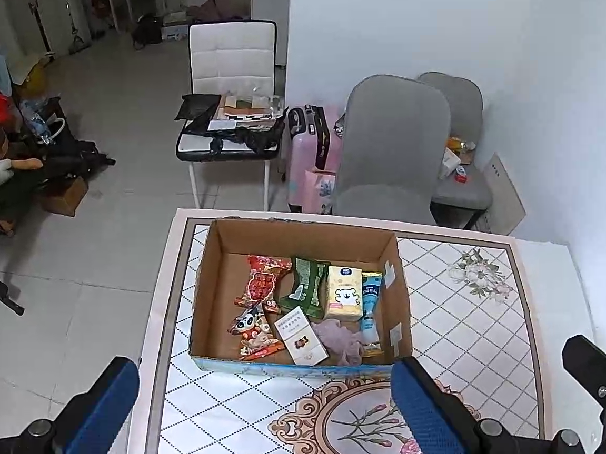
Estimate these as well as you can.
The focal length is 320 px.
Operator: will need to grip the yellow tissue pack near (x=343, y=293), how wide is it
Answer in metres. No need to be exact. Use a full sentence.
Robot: The yellow tissue pack near (x=343, y=293) is approximately 0.06 metres in width.
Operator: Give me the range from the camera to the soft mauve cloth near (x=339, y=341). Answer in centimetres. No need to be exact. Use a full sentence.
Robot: The soft mauve cloth near (x=339, y=341) appears at a camera distance of 51 centimetres.
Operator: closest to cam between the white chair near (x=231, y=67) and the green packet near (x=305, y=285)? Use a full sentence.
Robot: In the depth comparison of the white chair near (x=231, y=67) and the green packet near (x=305, y=285), the closer one is the green packet.
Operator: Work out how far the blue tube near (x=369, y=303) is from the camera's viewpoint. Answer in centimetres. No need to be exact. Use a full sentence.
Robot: The range from the camera to the blue tube near (x=369, y=303) is 56 centimetres.
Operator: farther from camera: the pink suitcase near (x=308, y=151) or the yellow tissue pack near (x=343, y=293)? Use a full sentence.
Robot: From the camera's viewpoint, the farther of the pink suitcase near (x=308, y=151) and the yellow tissue pack near (x=343, y=293) is the pink suitcase.
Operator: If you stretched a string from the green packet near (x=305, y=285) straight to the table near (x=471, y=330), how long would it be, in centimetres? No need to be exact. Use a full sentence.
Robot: The green packet near (x=305, y=285) and the table near (x=471, y=330) are 37 centimetres apart.
